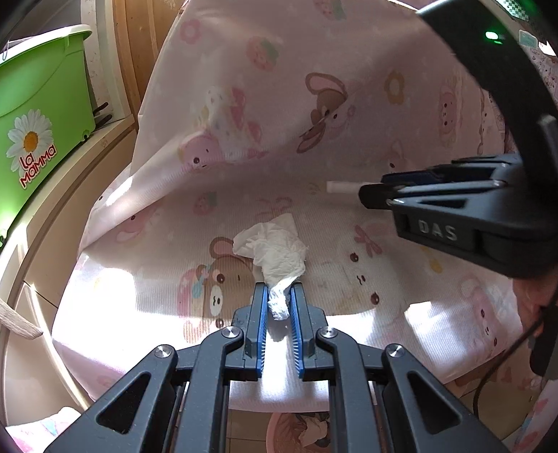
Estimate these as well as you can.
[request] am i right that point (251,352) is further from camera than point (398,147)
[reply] nope
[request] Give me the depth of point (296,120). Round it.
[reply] 15 centimeters
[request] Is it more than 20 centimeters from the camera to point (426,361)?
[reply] nope
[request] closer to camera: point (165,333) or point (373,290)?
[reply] point (165,333)
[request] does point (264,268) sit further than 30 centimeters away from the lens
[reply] nope
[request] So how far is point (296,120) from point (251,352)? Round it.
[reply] 15 centimeters
